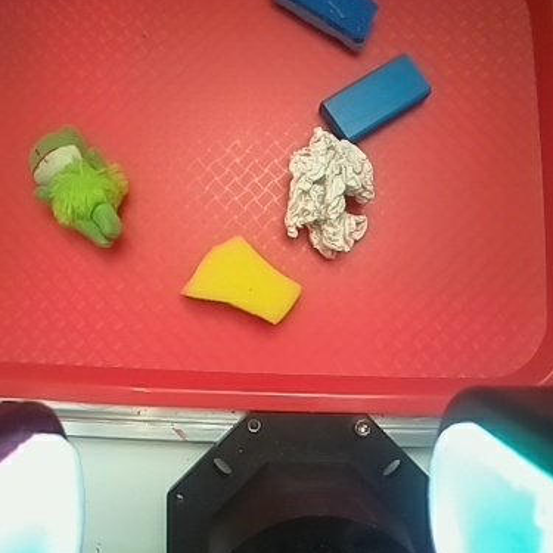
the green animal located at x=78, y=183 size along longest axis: 6 centimetres
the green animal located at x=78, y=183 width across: 4 centimetres
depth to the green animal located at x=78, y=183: 27 centimetres
